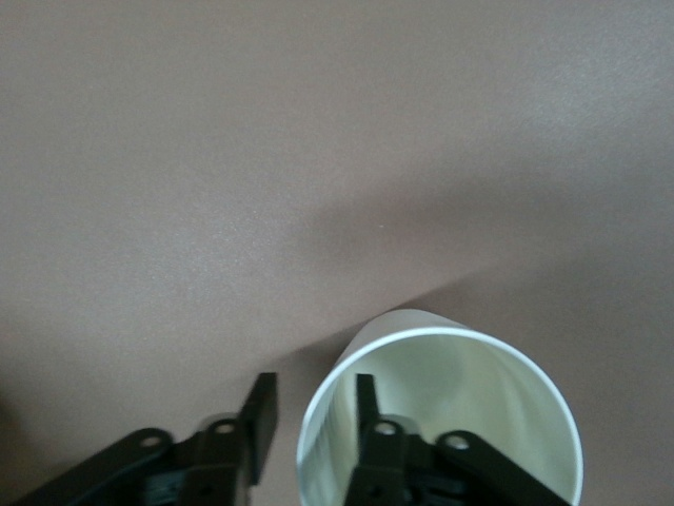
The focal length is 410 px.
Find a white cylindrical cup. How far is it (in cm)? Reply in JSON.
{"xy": [448, 376], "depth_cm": 18.8}
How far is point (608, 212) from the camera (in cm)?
18.0
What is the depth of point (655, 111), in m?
0.176
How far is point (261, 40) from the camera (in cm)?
18.5
